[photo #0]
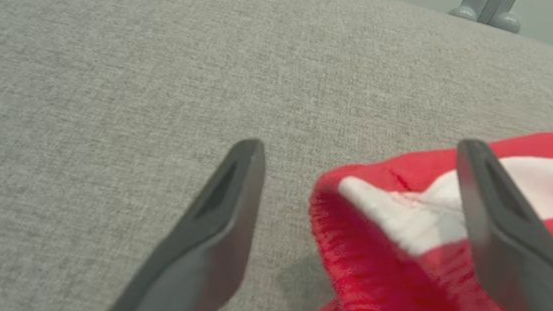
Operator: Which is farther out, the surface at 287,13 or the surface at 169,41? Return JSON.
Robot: {"estimate": "surface at 287,13"}
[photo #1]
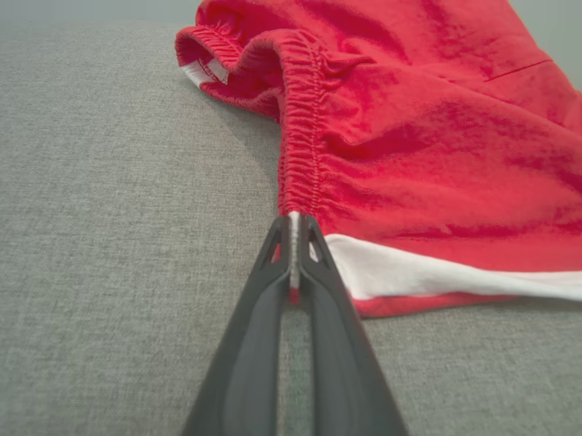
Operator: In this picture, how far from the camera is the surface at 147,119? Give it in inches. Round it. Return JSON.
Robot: {"estimate_in": 7}
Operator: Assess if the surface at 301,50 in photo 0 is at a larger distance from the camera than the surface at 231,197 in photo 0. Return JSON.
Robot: {"estimate": true}
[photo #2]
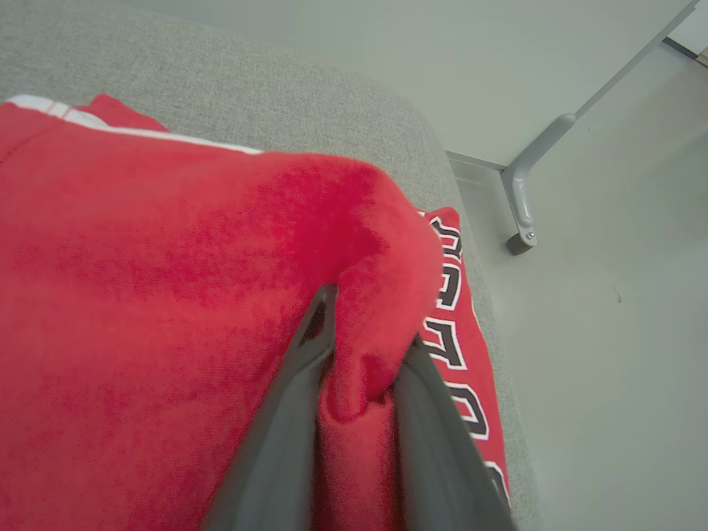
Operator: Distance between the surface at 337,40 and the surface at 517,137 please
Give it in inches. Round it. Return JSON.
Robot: {"estimate_in": 18}
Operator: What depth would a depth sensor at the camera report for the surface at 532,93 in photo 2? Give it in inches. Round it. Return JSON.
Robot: {"estimate_in": 28}
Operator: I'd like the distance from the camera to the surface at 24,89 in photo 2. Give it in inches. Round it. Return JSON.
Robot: {"estimate_in": 7}
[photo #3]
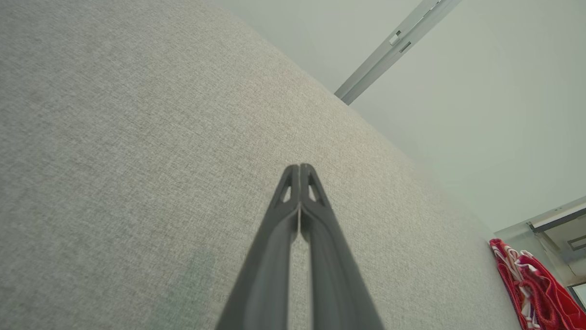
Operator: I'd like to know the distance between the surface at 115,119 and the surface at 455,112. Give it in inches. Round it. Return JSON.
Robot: {"estimate_in": 35}
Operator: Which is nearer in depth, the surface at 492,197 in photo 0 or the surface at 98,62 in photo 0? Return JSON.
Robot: {"estimate": "surface at 492,197 in photo 0"}
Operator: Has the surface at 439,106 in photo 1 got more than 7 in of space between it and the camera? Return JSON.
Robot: {"estimate": false}
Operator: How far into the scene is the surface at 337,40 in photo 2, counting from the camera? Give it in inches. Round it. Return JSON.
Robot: {"estimate_in": 22}
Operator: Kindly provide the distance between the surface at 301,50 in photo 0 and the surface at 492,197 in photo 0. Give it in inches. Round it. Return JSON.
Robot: {"estimate_in": 6}
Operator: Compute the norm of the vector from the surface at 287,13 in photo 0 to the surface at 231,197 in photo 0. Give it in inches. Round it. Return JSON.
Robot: {"estimate_in": 7}
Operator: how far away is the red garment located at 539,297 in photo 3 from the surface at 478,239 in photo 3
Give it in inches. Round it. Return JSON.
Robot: {"estimate_in": 5}
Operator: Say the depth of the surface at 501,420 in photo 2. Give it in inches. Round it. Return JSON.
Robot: {"estimate_in": 8}
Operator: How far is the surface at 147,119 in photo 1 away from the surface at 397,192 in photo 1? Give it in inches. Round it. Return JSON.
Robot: {"estimate_in": 6}
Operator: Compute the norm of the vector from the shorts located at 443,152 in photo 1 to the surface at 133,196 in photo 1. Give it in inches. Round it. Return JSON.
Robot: {"estimate_in": 6}
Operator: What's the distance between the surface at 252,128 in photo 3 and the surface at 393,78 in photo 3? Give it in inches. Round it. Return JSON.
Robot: {"estimate_in": 25}
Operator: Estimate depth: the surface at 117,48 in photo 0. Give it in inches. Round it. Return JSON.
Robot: {"estimate_in": 8}
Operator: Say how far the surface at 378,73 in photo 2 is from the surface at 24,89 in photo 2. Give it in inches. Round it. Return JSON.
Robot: {"estimate_in": 22}
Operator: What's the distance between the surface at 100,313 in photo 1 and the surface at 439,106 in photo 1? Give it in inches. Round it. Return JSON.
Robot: {"estimate_in": 6}
